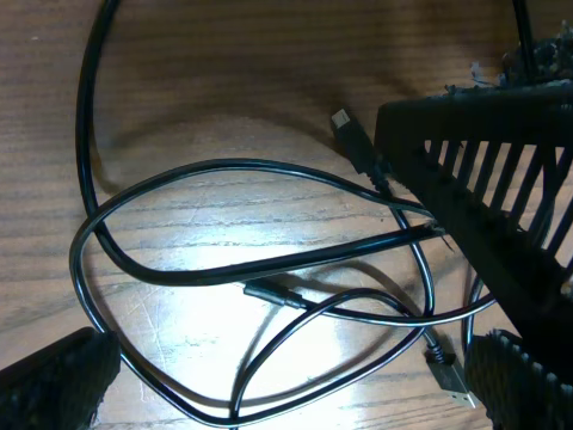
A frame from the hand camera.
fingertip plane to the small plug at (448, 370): 6.8 cm
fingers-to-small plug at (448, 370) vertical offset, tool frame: 8.2 cm down
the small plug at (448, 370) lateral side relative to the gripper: right
